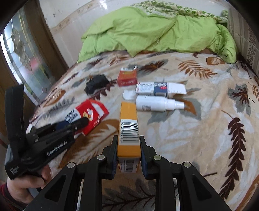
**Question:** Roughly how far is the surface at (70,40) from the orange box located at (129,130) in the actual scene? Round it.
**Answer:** 121 centimetres

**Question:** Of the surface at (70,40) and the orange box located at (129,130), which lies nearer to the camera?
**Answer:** The orange box located at (129,130)

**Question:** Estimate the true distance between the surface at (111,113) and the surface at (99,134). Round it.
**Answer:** 6 centimetres

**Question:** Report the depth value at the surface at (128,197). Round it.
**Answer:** 10 centimetres

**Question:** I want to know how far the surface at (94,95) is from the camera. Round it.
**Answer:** 29 centimetres

